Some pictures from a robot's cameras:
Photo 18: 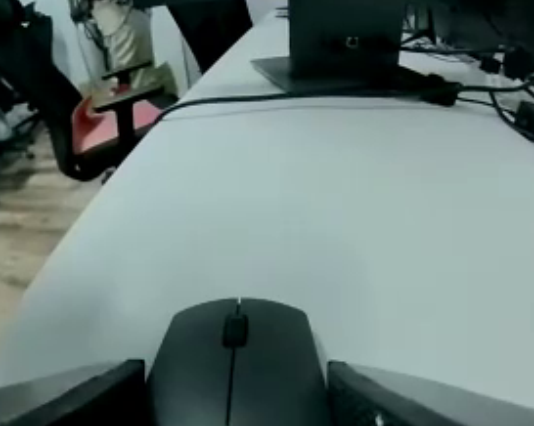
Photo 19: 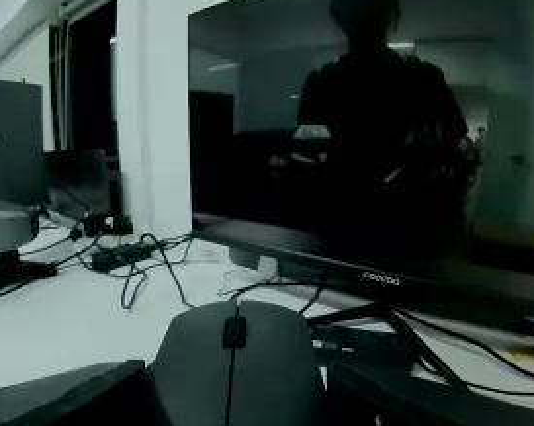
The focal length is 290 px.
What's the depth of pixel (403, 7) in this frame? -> roughly 27.0 centimeters
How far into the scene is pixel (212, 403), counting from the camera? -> roughly 7.2 centimeters
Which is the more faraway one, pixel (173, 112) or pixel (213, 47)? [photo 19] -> pixel (173, 112)
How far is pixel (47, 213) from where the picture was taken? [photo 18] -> roughly 133.9 centimeters
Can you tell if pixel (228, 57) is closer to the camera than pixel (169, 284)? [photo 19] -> yep
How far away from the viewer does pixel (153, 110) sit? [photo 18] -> roughly 108.0 centimeters
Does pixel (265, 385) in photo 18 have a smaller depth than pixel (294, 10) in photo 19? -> yep
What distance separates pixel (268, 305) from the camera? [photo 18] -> roughly 10.9 centimeters
